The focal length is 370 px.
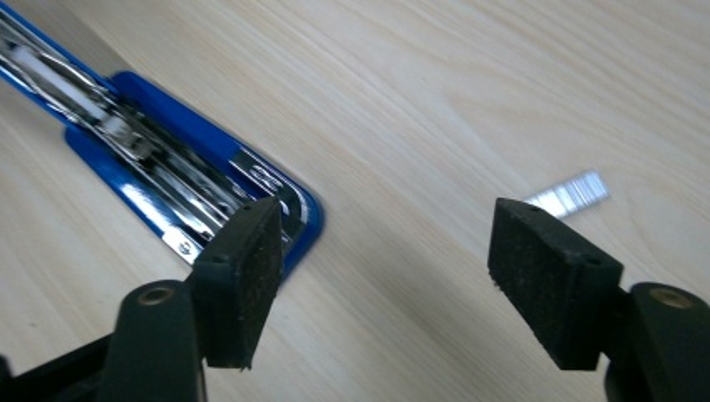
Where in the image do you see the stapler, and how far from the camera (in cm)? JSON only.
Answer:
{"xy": [166, 176], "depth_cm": 16.3}

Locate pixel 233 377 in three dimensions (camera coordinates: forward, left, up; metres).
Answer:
(0.155, 0.052, -0.076)

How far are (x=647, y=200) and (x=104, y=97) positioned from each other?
241 mm

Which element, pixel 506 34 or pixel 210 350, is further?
pixel 506 34

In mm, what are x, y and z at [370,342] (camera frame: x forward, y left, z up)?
(153, -7, -60)

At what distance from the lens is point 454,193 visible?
165 millimetres

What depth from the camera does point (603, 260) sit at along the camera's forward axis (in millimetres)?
68

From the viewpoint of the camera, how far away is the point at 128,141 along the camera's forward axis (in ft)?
0.509

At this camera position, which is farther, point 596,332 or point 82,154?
point 82,154

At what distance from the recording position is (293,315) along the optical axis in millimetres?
159

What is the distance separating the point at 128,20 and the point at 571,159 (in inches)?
9.66

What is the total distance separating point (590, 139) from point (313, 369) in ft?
0.526

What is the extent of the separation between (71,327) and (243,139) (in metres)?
0.117

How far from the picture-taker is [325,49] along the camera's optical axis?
189 millimetres

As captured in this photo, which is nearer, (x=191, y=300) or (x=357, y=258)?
(x=191, y=300)

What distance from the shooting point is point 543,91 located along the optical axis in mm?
174

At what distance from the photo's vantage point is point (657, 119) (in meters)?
0.166

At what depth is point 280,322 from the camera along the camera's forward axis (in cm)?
15.8
